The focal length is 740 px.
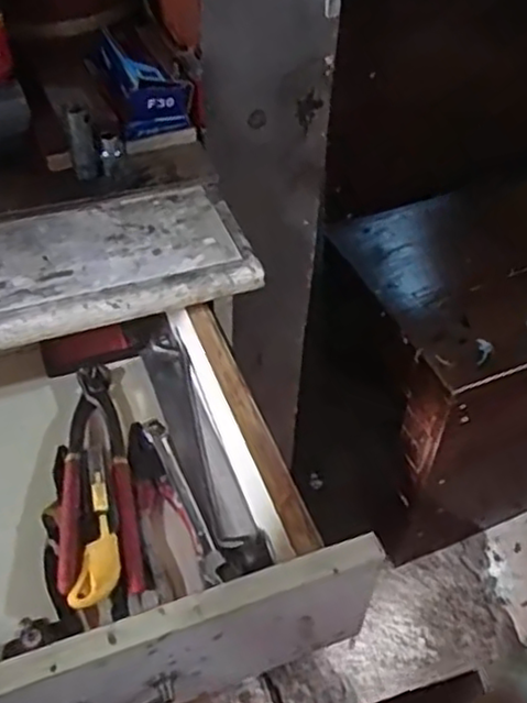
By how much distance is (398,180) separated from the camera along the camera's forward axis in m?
1.611

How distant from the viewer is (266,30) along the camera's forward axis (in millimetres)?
696

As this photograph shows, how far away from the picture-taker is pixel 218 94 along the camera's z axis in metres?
0.732

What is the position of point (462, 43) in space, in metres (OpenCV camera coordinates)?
(0.363, -0.562, 1.327)

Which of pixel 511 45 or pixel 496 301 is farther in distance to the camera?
pixel 511 45

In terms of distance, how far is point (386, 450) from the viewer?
141.1 cm

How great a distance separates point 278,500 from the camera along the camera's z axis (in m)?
0.522

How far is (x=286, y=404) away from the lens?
3.460ft

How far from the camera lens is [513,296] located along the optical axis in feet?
4.070

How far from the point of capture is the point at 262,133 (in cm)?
76.7

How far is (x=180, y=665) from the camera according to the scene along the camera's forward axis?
49.1cm

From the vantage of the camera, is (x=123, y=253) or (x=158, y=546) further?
(x=123, y=253)

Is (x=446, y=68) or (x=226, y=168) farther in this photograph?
(x=446, y=68)

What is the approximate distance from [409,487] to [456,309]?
363 mm

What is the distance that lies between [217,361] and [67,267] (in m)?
0.149

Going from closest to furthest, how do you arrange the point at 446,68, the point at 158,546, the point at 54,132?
the point at 158,546 < the point at 54,132 < the point at 446,68

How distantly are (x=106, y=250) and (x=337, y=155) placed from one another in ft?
3.070

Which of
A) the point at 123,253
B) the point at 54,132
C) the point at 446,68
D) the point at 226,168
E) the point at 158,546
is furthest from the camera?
the point at 446,68

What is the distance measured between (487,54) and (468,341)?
0.664m

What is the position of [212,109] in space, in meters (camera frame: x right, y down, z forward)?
(-0.051, -0.242, 0.732)

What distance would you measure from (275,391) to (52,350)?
394mm

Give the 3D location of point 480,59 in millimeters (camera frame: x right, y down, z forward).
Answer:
(411, -552, 1380)

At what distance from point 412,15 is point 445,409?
26.23 inches
